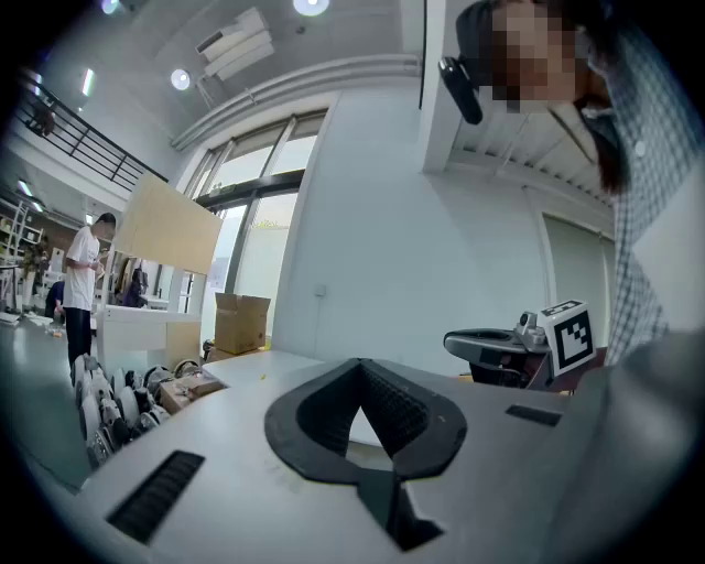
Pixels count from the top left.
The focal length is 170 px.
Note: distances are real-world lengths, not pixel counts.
Operator: Next, the distance between point (296, 165) and point (333, 126).
Robot: Roughly 73.9 cm in a straight line.
Operator: How far does the camera sit from point (495, 279)?
Robot: Maybe 103.8 cm.
Operator: Between point (495, 279) and point (399, 235), what's the distance?
Robot: Best guess: 81.5 cm.
Operator: Compute the depth of point (399, 235) in camera coordinates.
Robot: Depth: 122.1 cm.
Operator: Estimate the camera's range to point (348, 333).
Robot: 115.1 cm from the camera.
